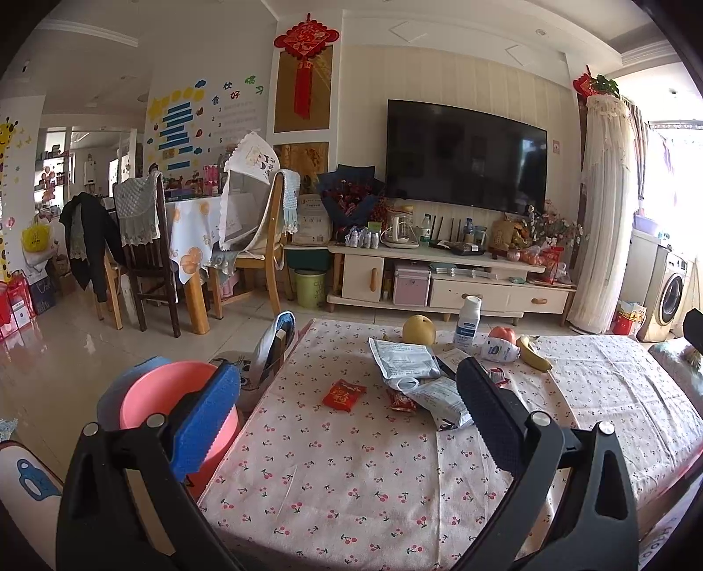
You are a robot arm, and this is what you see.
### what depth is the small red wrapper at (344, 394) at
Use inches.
Around 17.1 in

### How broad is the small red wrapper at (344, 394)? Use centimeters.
Around 5.2 cm

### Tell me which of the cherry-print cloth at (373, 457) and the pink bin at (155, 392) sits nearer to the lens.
The cherry-print cloth

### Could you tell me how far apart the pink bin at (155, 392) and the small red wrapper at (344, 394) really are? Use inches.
Around 14.0 in

